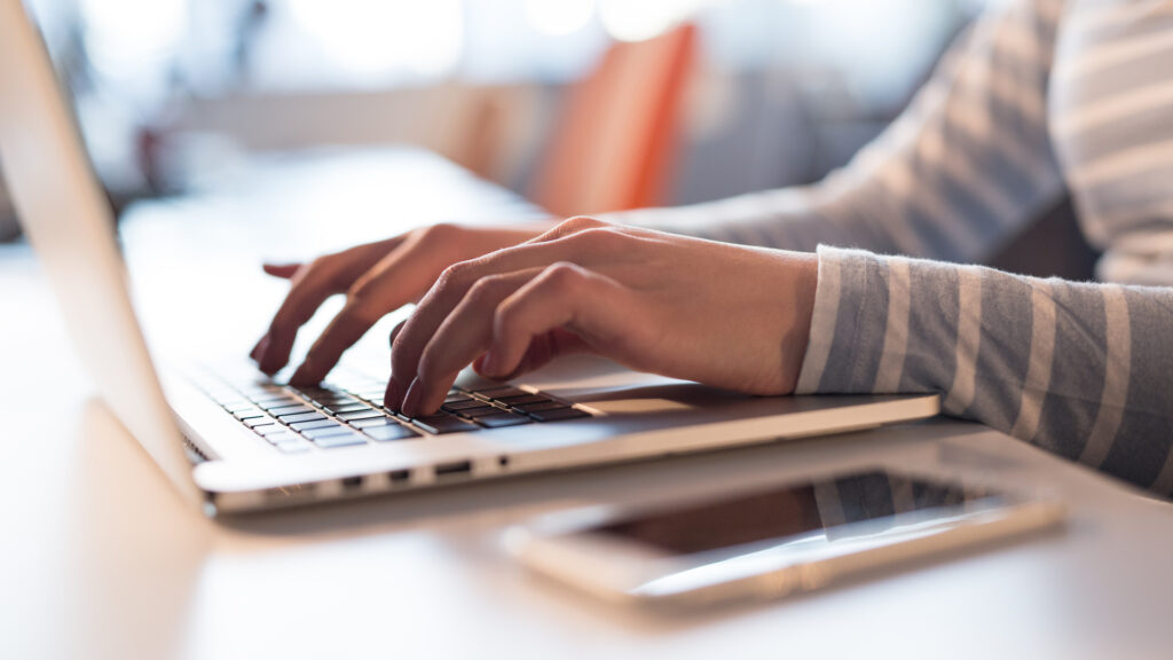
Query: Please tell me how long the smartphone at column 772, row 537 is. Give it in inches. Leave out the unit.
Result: 5.3
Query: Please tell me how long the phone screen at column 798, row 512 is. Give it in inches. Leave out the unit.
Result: 4.1
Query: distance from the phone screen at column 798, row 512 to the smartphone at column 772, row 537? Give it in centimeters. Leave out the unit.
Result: 1.8
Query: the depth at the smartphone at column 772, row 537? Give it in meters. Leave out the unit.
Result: 0.399
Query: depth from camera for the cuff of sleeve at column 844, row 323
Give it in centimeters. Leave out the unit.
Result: 51.8
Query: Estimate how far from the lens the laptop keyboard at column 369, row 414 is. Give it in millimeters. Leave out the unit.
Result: 524
